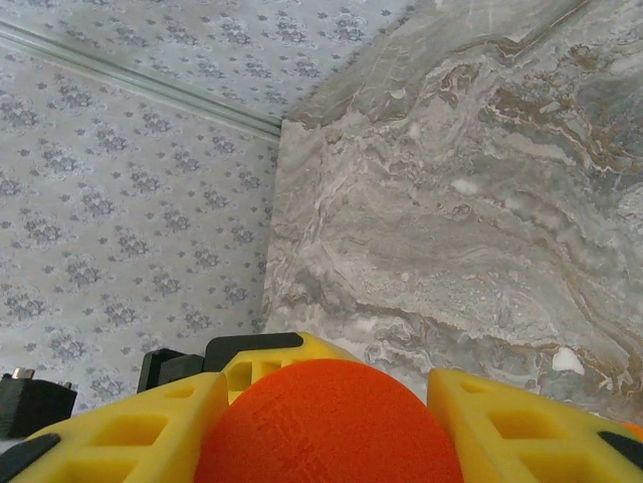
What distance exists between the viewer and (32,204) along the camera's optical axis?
1.973 ft

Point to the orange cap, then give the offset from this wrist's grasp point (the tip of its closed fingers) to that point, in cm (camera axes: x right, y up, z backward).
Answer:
(327, 428), offset (0.0, 0.1, 2.1)

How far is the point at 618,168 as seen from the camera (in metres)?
0.276

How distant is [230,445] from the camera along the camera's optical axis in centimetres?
7.2

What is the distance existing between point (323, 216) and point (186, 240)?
285 millimetres

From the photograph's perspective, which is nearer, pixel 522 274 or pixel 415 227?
pixel 522 274

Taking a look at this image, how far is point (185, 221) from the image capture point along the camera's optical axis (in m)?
0.728

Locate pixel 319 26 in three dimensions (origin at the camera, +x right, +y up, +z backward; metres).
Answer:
(-0.004, 0.312, -0.566)

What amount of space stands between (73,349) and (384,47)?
648mm

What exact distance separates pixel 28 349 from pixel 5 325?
4.7 cm

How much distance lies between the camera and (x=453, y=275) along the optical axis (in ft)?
1.240

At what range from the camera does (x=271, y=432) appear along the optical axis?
0.239 feet

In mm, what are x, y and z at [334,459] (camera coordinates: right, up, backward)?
(2, -39, -69)

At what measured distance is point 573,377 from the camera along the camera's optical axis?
27.5 centimetres

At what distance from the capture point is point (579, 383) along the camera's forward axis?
0.272 m

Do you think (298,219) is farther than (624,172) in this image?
Yes

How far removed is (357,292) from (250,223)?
1.223 feet

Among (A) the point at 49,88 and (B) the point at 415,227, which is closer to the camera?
(B) the point at 415,227
